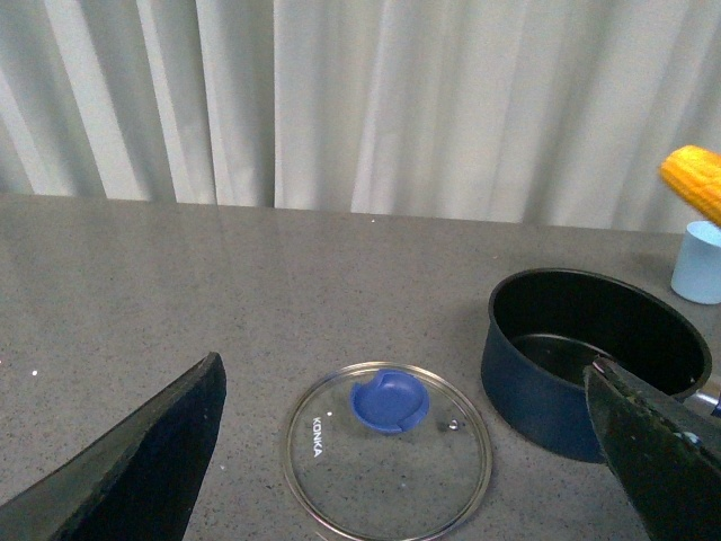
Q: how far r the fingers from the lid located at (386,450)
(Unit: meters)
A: 0.278 meters.
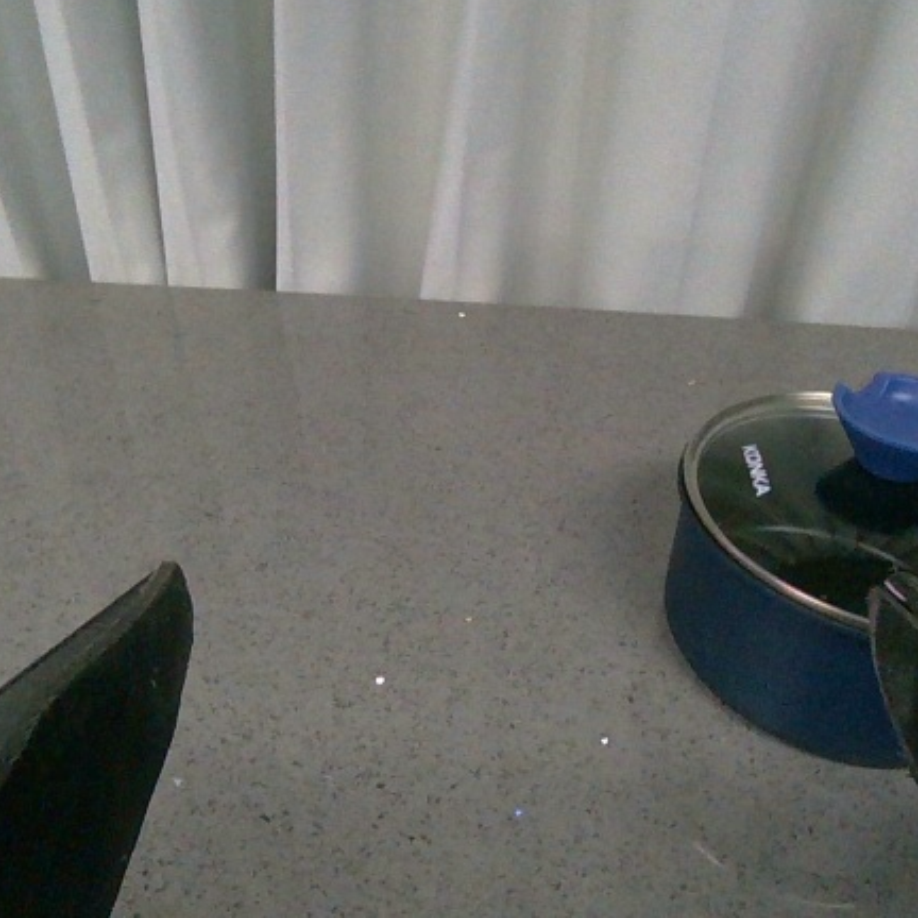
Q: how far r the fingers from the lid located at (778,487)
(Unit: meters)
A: 0.305 meters.
